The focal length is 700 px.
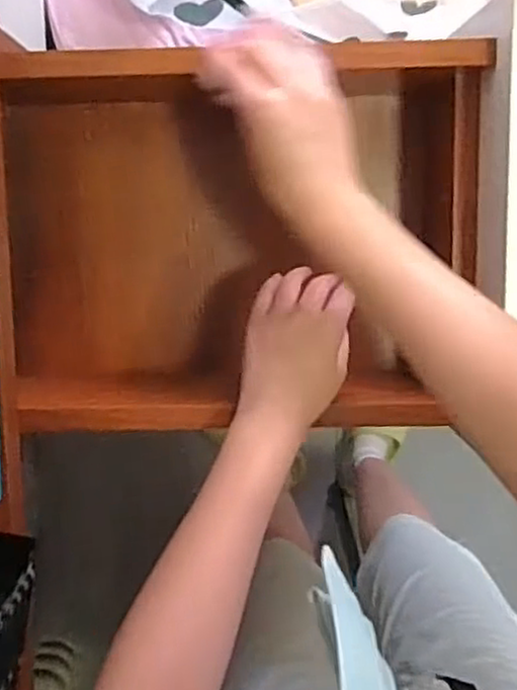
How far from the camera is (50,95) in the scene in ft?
1.906

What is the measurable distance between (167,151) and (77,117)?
0.084 metres

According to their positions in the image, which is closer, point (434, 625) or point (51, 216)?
point (51, 216)

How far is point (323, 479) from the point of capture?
4.205 feet

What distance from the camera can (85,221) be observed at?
2.027 feet

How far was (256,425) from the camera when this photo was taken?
47.8 centimetres

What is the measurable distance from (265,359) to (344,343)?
67 millimetres

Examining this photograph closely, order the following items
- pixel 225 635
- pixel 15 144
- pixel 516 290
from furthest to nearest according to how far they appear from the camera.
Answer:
pixel 15 144 > pixel 516 290 > pixel 225 635

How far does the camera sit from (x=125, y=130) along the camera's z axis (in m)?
0.597

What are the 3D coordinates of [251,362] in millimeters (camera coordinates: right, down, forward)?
(-6, 12, 505)

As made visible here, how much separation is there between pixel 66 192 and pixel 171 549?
0.336m

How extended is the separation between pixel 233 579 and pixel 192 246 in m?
0.295

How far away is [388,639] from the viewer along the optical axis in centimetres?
74.1

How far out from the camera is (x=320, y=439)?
50.45 inches

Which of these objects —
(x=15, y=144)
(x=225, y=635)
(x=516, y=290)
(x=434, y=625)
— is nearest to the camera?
(x=225, y=635)

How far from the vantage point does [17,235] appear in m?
0.618

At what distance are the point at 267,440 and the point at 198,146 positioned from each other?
271mm

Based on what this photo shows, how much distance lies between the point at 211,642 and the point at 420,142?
428 mm

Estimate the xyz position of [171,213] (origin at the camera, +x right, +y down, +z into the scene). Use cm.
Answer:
(-7.8, -11.7, 61.5)

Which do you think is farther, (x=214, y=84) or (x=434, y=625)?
(x=434, y=625)

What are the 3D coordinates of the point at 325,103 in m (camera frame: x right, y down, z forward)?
(0.042, -0.154, 0.443)

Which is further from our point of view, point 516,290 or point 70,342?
point 70,342

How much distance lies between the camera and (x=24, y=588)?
45.7cm
